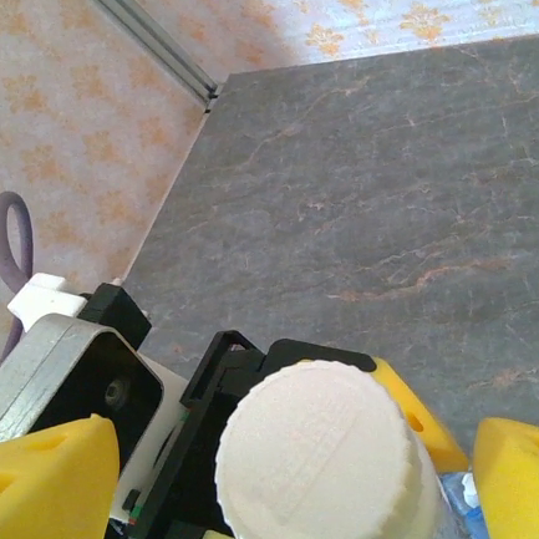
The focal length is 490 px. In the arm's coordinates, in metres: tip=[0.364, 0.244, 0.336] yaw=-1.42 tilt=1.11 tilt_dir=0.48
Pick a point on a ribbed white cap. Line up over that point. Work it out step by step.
Ribbed white cap: at (320, 468)
Spot straight below the gripper: (303, 444)
Offset right in the image ≈ 0.003 m
Offset up in the image ≈ -0.005 m
Image right, in the arm's axes = (cos(yaw), sin(yaw)) = (cos(-1.42), sin(-1.42)) = (0.150, -0.989)
Image up, in the arm's axes = (-sin(yaw), cos(yaw)) = (0.989, 0.150)
Move = offset right × image right + offset up × image up = 0.003 × (0.150, -0.989) + (-0.005) × (0.989, 0.150) = (-0.004, -0.004) m
New position = tip + move = (0.364, 0.244) + (-0.004, -0.004) = (0.360, 0.240) m
Length of the move = √((-0.004)² + (-0.004)²) = 0.006 m
Lined up to begin with (within 0.02 m)? 0.006 < 0.02, so yes
